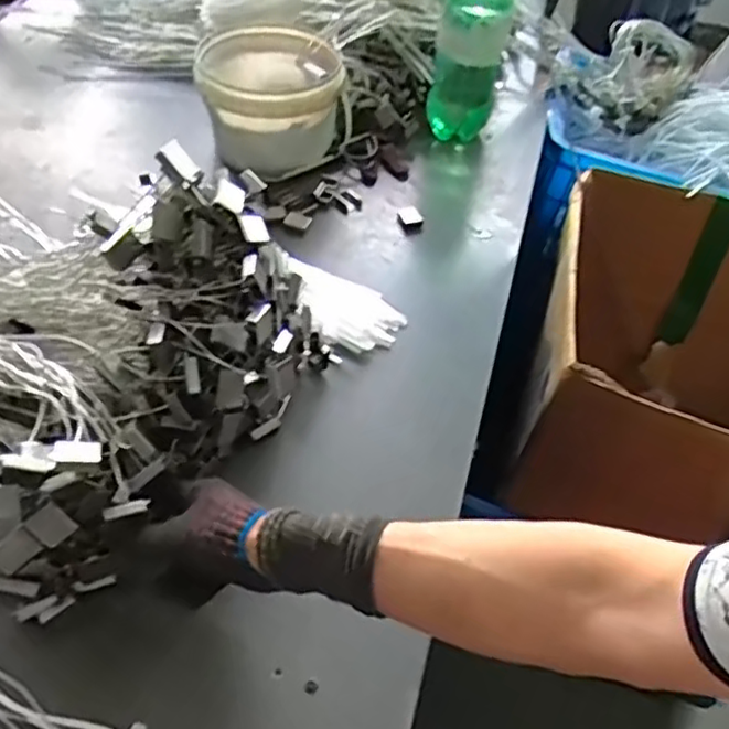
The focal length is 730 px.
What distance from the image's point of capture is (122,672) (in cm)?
58.3

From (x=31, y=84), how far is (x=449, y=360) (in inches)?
38.33

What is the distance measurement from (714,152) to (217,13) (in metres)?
0.959

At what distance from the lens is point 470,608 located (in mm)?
439

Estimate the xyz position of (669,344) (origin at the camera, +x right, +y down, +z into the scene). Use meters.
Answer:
(0.551, -0.036, 1.285)

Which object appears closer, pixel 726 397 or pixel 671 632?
pixel 671 632

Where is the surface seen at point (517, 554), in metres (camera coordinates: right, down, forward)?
(0.093, 0.116, 0.437)

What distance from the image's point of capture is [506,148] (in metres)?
1.252

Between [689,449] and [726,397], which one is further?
[726,397]

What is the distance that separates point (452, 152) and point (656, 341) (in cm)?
49.7

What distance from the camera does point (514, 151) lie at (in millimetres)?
1256

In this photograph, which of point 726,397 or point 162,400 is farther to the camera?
point 726,397

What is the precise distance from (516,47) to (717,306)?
2.173 ft

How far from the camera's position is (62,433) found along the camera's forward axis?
613mm

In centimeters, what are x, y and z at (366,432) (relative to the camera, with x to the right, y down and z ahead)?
(0.3, 7.7, 81.9)

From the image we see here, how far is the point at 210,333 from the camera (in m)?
0.655

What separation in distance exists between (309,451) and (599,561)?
17.87 inches

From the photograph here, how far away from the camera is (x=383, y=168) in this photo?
1.173 m

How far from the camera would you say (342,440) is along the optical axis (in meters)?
0.820

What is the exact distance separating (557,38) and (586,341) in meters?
0.698

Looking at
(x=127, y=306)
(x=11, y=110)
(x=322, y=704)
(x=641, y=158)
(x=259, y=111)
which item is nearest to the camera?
(x=322, y=704)

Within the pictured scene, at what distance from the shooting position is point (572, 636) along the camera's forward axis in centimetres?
41.3

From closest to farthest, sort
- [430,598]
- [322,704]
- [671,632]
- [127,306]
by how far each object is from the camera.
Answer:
1. [671,632]
2. [430,598]
3. [322,704]
4. [127,306]
